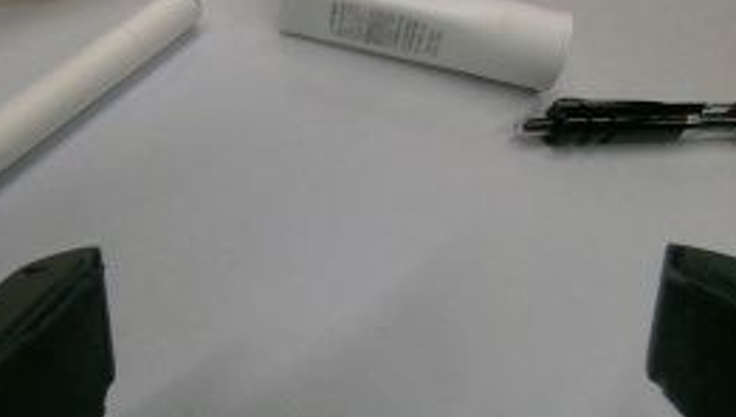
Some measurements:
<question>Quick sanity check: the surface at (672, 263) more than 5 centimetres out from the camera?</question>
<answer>Yes</answer>
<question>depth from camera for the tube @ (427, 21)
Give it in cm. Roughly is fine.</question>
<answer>19</answer>
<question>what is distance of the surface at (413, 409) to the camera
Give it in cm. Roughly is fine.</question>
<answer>13</answer>
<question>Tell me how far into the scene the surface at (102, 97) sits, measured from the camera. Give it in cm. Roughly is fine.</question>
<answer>17</answer>
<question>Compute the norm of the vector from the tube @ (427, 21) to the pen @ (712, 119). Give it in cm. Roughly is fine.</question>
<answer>10</answer>
